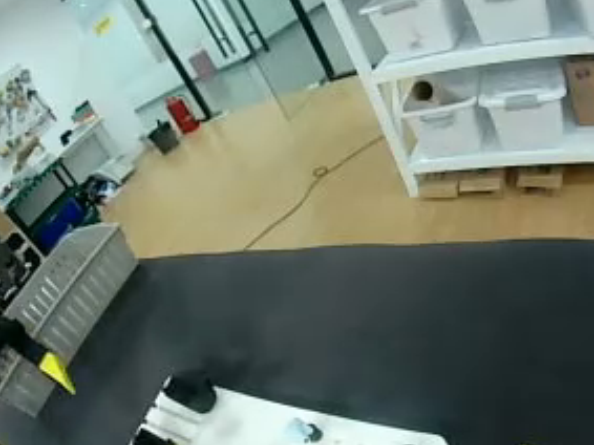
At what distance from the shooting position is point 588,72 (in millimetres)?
1245

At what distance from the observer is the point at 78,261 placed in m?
0.830

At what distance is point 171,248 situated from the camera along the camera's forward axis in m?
2.574

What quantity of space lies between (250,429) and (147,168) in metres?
4.215

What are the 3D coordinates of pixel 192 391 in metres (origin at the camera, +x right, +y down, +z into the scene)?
(-0.098, 0.147, 0.371)

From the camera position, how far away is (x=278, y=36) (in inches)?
141.73

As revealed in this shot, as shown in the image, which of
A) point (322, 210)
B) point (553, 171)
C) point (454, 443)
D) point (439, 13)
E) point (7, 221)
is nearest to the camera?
point (454, 443)

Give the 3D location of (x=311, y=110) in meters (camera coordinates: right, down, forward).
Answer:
(0.092, -0.852, 3.292)

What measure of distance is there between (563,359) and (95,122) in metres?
4.657

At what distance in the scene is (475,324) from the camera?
1.026 ft

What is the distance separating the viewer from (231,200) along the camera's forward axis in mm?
2667

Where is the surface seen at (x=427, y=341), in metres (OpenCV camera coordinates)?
(0.100, 0.091, 0.324)

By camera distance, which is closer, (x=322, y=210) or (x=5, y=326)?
(x=5, y=326)

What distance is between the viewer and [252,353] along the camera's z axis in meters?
0.413

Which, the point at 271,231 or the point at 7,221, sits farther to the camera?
the point at 7,221

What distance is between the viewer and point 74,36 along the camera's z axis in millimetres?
4113

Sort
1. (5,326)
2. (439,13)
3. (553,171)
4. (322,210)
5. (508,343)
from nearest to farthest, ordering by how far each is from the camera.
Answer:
(508,343)
(5,326)
(439,13)
(553,171)
(322,210)

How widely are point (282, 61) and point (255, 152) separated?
110.3cm

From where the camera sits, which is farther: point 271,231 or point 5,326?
point 271,231

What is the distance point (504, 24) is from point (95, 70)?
4.335 metres

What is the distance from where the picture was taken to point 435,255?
0.397 m

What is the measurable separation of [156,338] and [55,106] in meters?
4.366

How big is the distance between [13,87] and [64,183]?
118.1cm
